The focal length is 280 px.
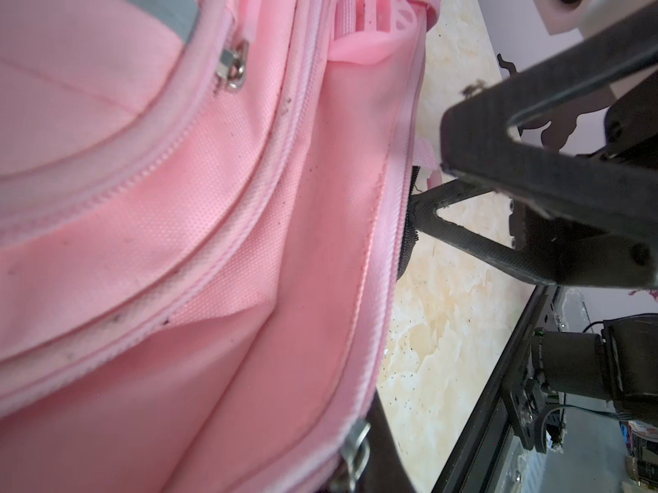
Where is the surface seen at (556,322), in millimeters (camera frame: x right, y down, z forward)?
(332, 103, 385)

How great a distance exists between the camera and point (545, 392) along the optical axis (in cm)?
29.8

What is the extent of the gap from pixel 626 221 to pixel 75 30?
0.403 ft

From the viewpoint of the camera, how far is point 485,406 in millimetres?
256

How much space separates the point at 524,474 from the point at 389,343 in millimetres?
228

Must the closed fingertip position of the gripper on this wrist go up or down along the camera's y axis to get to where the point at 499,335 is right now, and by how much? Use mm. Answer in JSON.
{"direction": "down", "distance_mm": 45}

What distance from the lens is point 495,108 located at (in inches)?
2.39

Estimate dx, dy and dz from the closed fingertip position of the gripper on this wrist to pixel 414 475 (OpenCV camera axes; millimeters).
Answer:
(54, 100, 94)

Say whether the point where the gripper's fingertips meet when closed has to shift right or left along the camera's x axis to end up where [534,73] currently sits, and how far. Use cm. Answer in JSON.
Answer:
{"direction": "right", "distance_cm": 4.1}

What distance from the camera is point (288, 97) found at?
0.321 ft

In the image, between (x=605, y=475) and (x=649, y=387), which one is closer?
(x=649, y=387)

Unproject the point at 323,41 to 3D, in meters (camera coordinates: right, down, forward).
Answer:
(-0.002, -0.079, 0.111)

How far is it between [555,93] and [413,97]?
0.198 ft

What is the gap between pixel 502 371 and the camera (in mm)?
286

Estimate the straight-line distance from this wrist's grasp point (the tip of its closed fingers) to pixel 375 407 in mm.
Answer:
21

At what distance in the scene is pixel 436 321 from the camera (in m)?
0.235

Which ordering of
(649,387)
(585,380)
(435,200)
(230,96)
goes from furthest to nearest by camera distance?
(585,380), (649,387), (435,200), (230,96)

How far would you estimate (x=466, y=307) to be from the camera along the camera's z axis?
268 millimetres

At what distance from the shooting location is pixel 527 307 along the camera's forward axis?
1.186ft

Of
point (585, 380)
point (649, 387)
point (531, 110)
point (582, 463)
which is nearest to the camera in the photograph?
point (531, 110)

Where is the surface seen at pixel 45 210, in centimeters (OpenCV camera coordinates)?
(-5.9, -0.7, 6.0)

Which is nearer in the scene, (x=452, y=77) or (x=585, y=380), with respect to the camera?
(x=585, y=380)

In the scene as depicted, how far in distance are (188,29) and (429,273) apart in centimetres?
22.3

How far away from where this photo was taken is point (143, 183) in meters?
0.069

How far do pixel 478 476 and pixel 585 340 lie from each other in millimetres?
180

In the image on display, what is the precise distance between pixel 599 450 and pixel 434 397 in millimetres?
459
